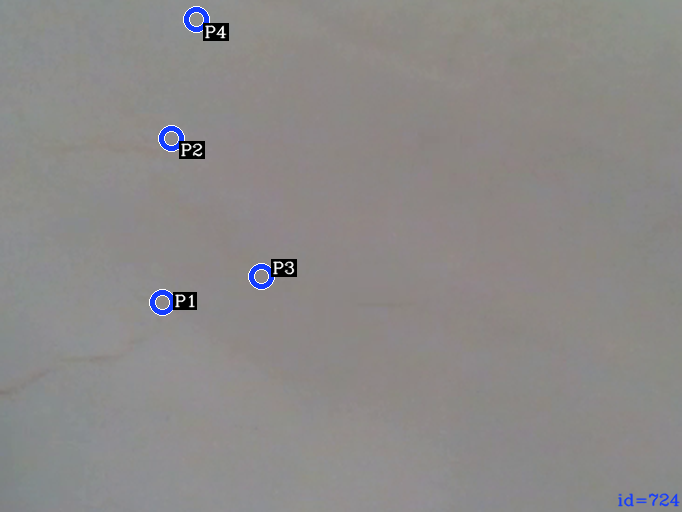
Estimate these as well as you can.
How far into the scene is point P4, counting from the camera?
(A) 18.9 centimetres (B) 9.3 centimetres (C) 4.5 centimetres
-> A
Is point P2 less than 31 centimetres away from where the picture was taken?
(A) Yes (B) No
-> A
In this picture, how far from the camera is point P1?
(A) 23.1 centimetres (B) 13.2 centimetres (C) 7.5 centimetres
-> A
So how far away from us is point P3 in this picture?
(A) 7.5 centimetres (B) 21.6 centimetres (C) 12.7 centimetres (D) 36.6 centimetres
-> B
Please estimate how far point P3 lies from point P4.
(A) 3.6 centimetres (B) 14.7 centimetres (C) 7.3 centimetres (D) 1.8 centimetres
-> C
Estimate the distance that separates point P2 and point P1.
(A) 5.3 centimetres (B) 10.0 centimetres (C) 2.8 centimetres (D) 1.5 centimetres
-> A
